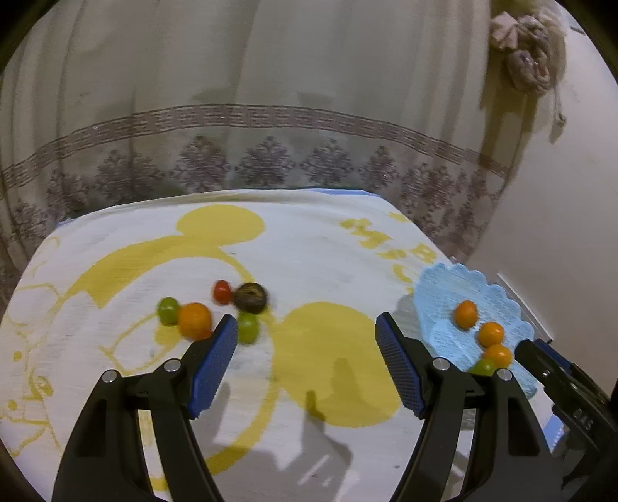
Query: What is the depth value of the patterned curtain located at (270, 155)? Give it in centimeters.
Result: 49.7 cm
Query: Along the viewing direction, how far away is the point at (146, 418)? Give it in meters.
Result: 0.140 m
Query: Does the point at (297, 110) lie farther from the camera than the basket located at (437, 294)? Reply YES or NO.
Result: YES
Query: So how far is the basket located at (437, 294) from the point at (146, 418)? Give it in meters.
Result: 0.367 m
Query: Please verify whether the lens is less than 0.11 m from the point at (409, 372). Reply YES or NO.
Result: YES
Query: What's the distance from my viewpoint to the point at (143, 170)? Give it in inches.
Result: 15.5 in
